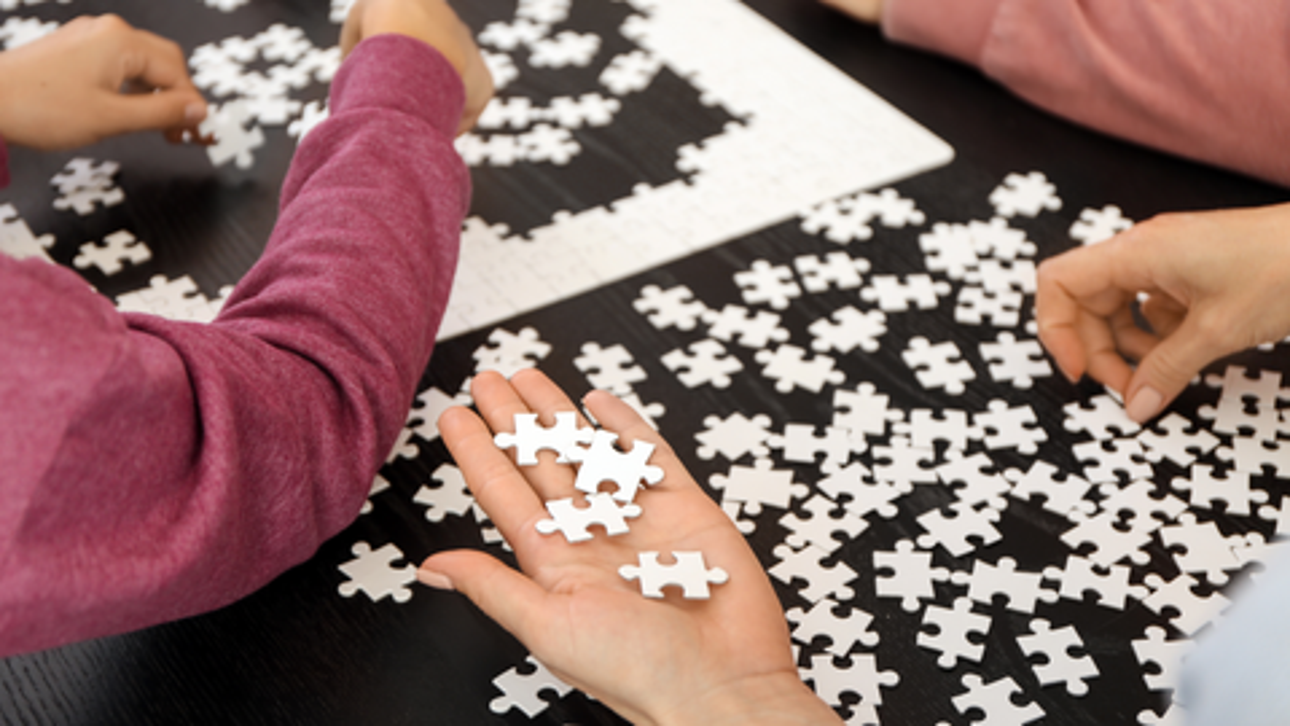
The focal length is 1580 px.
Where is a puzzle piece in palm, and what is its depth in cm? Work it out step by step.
Position in the image: (673, 574)
Endpoints: (619, 571), (729, 576)
Size in the image = sqrt((729 - 619)^2 + (576 - 571)^2) = 110 px
True size ≈ 2.9 cm
Depth = focal length * true size / size in the image = 1580 * 2.9 / 110 = 41.7 cm
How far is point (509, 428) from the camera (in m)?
0.455
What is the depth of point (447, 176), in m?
0.500
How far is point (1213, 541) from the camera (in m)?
0.472
